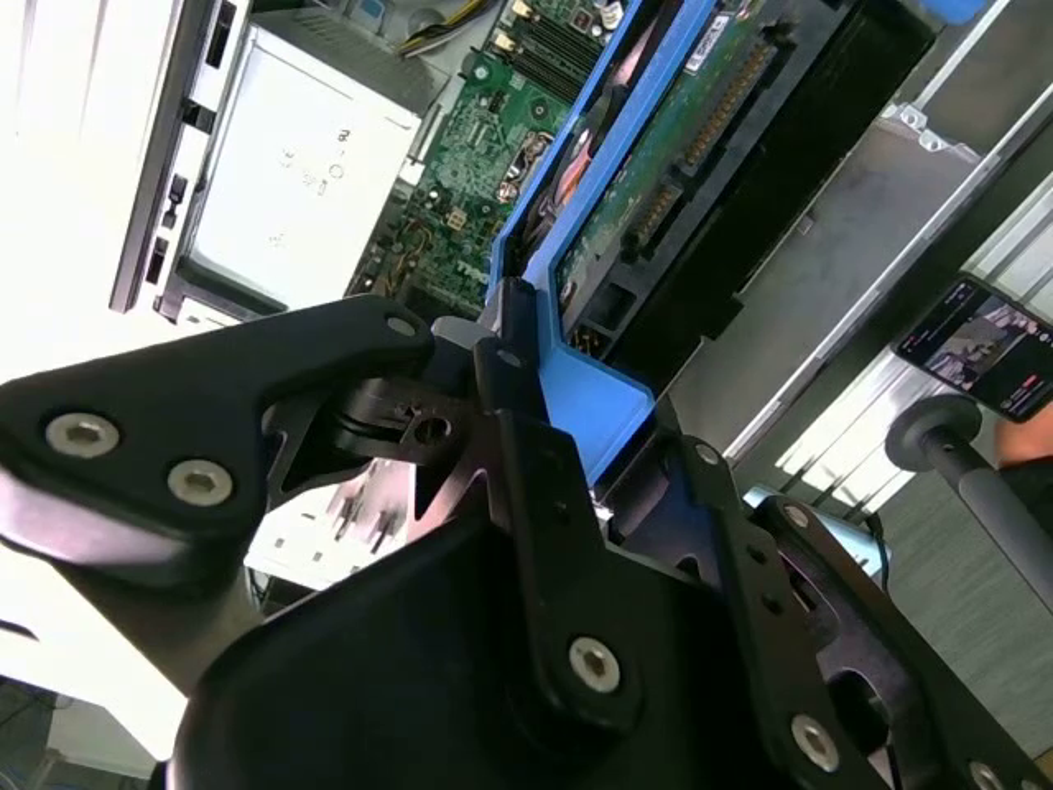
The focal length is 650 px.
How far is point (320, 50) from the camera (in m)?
0.290
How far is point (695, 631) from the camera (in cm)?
8.4
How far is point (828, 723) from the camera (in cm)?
7.3
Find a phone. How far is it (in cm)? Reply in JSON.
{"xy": [978, 341], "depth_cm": 51.9}
